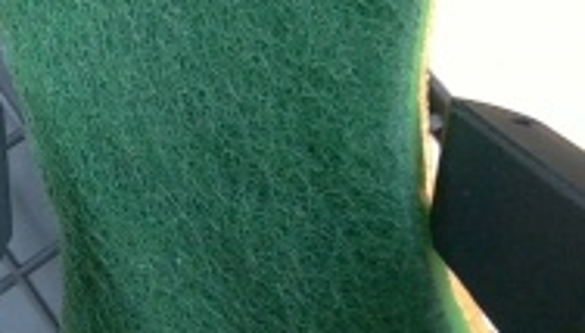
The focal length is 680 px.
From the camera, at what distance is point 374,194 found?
0.088 m

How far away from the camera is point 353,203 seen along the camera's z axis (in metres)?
0.088

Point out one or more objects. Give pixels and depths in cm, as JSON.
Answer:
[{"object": "green sponge", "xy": [256, 157], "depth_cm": 8.6}]

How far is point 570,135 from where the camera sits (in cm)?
24.4

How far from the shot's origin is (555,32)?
0.253 metres

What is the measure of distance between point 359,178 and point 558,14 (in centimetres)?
19.5

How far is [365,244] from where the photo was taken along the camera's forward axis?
0.291ft

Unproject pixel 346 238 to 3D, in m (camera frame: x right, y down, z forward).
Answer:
(0.006, 0.009, 0.088)

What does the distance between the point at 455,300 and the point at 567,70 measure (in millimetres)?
177

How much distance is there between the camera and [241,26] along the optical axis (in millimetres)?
85

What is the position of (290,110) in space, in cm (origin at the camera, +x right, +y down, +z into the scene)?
(0.0, -0.7, 8.6)

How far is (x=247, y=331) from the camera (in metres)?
0.089

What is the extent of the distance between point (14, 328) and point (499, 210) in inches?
5.50

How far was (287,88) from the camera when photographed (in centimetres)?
8.6
